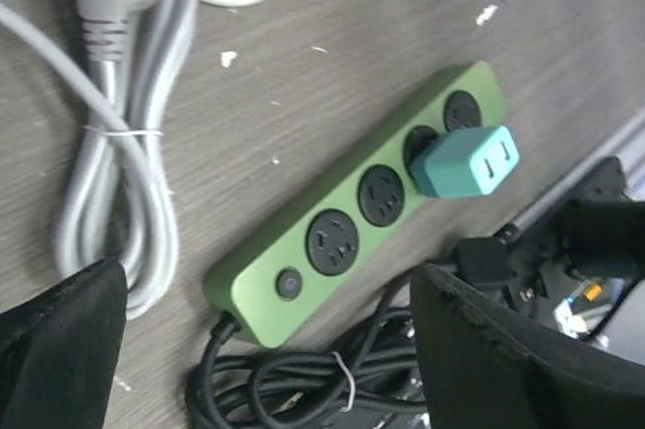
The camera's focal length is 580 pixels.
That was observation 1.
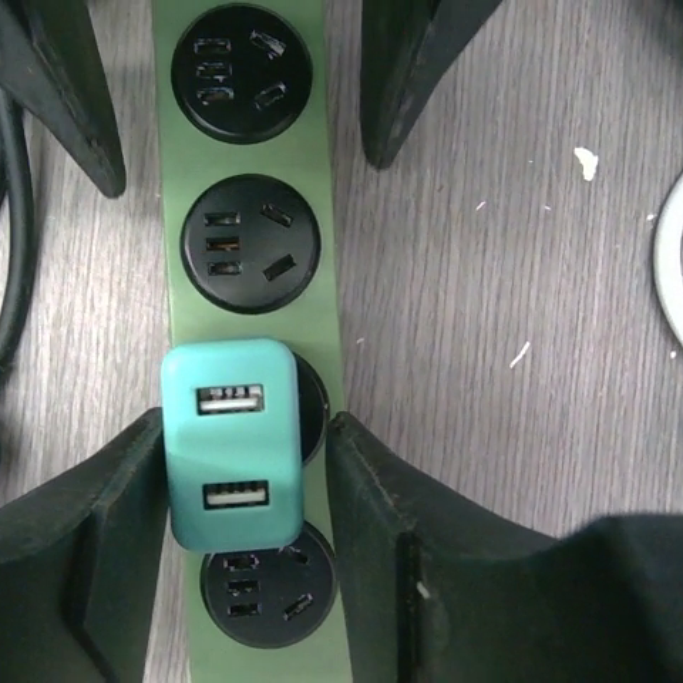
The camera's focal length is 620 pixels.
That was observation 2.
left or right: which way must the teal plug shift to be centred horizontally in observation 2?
Right.
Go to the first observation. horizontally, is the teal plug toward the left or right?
Right.
